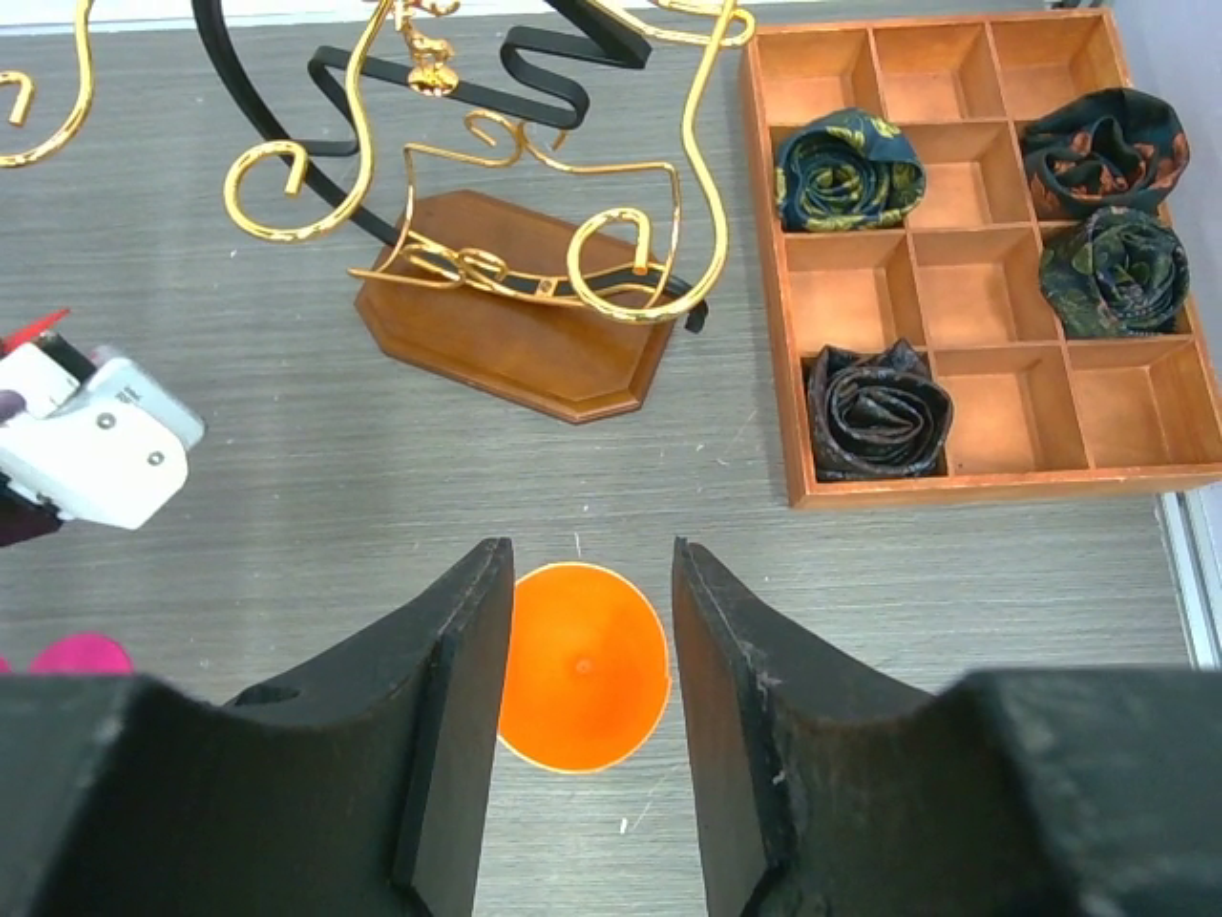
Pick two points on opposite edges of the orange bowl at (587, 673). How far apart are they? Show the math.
Physical span ~ 8.3 cm
Opposite edges: (576, 772), (601, 569)
Apparent span = sqrt((601 - 576)**2 + (772 - 569)**2) = 205 px
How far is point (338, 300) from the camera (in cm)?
54.0
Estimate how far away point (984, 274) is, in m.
0.526
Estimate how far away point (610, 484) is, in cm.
49.9
